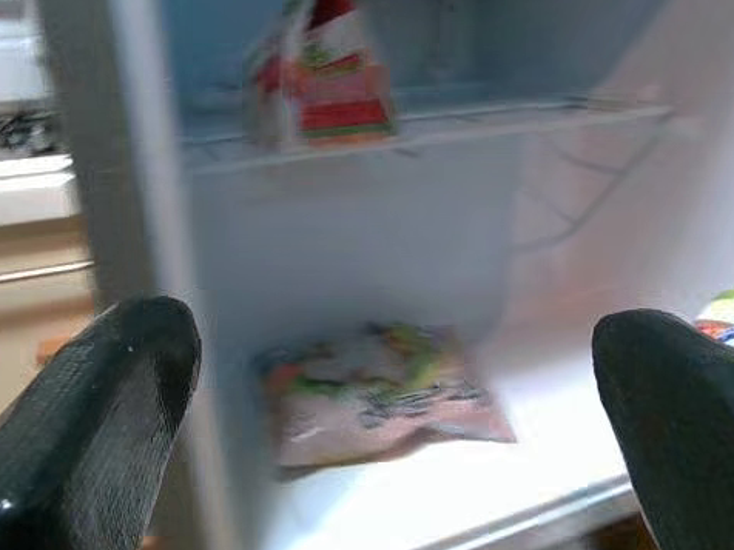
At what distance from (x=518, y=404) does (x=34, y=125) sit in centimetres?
77.1

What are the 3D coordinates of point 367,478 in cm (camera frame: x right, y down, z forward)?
(0.0, 12.2, 37.8)

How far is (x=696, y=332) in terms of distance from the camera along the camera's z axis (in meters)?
0.086

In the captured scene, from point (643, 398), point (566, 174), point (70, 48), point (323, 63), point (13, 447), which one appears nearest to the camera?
point (13, 447)

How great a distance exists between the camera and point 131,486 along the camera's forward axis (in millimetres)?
75

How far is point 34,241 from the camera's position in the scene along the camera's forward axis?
2.061 feet

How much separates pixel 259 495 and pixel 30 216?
42.3 cm

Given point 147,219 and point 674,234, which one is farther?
point 674,234

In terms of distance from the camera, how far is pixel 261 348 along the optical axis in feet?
1.580

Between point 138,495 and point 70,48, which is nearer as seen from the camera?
point 138,495

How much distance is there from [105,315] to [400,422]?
0.332 metres

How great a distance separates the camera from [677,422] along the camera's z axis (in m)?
0.080

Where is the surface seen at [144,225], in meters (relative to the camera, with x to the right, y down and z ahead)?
(-0.072, -0.016, 0.200)

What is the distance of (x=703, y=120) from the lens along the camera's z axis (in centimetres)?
39.9

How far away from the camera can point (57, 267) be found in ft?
2.129

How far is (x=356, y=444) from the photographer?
38.5 cm

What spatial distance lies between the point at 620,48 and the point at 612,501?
0.987 ft
